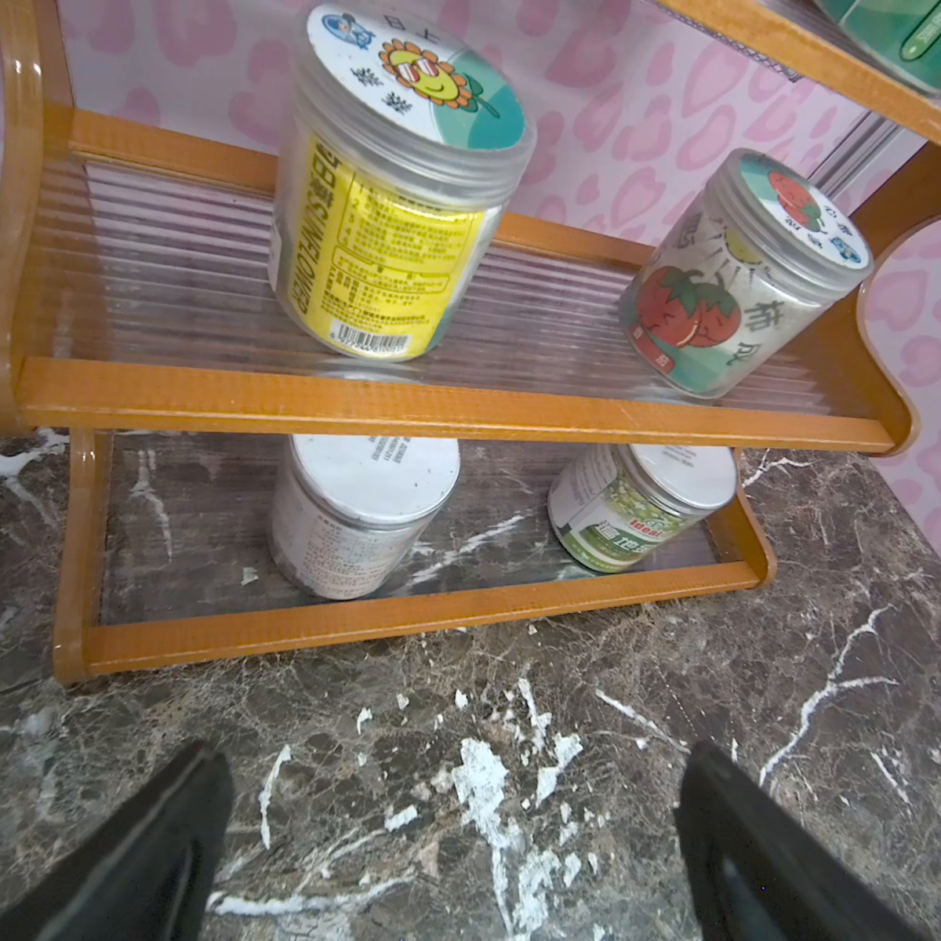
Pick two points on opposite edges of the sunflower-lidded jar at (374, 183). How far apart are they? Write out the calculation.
Physical span ≈ 7.7 cm
Edges: (279, 171), (507, 201)
Span in the image = sqrt((507 - 279)^2 + (201 - 171)^2) = 230 px
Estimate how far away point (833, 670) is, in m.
0.451
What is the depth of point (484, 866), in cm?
28.4
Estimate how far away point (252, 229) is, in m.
0.227
